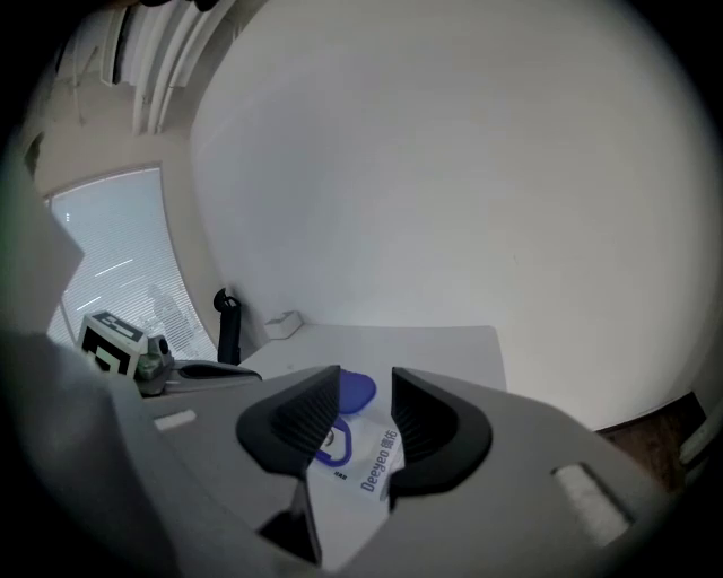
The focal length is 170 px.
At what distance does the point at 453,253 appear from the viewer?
0.35 meters

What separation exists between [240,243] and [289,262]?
0.43m

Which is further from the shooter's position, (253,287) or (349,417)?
(253,287)

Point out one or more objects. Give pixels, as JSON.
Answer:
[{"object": "pack", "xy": [367, 467]}]

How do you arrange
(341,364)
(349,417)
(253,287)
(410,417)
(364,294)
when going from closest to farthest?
(410,417), (349,417), (341,364), (364,294), (253,287)

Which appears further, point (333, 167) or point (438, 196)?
point (333, 167)

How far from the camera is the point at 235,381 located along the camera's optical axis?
5.53 inches

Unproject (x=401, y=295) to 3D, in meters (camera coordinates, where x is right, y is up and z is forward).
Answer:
(0.099, -0.026, 0.459)

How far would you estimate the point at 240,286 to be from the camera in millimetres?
967

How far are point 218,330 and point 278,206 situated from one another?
1233 millimetres

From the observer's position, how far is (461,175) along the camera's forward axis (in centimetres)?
28.2

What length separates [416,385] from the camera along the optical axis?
79 mm

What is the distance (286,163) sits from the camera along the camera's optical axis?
45.3cm

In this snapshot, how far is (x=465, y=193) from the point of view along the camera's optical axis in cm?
29.2

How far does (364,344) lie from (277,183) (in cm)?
61.1

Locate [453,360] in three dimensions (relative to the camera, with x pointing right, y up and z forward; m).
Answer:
(0.187, -0.160, 0.321)

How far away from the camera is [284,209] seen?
53.4cm

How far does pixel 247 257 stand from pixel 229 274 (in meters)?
0.41
